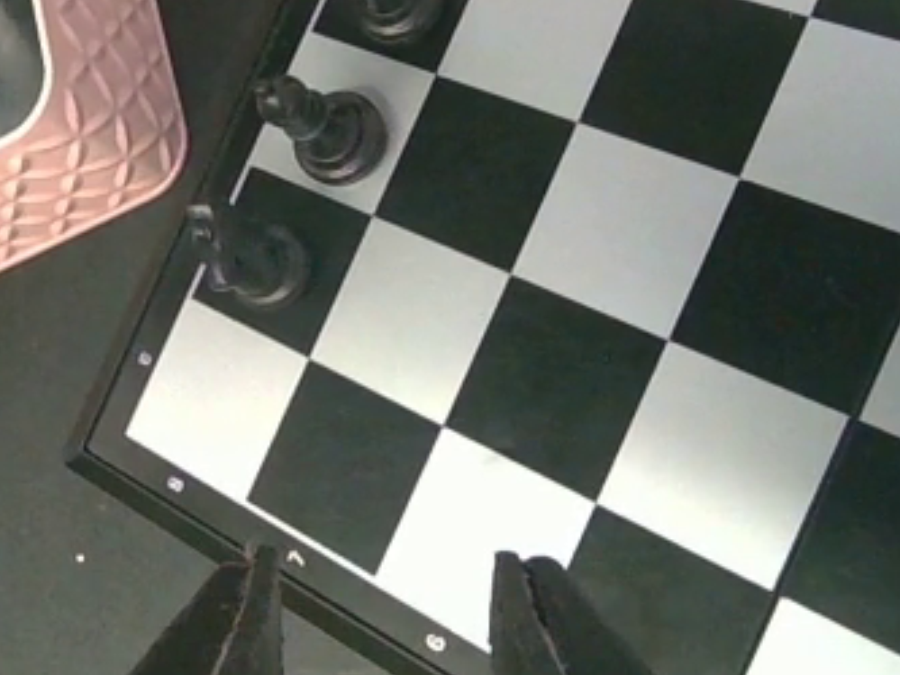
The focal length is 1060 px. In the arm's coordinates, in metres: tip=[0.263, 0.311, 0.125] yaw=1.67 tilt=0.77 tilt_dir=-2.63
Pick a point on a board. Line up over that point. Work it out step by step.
Board: pixel (798, 139)
Going straight down, the gripper lands at: (591, 563)
Gap right in the image ≈ 0.040 m
Gap up in the image ≈ 0.071 m
Image right, in the arm's axes = (cos(yaw), sin(yaw)) = (cos(1.67), sin(1.67)) = (-0.099, 0.995)
Image up, in the arm's axes = (-sin(yaw), cos(yaw)) = (-0.995, -0.099)
Move = gap right * image right + gap up * image up = 0.040 * (-0.099, 0.995) + 0.071 * (-0.995, -0.099) = (-0.075, 0.033) m
Target = tip + move = (0.263, 0.311) + (-0.075, 0.033) = (0.188, 0.344) m
Distance to move = sqrt((-0.075)^2 + 0.033^2) = 0.082 m
Lined up to begin with (within 0.02 m)? 0.082 >= 0.02, so no
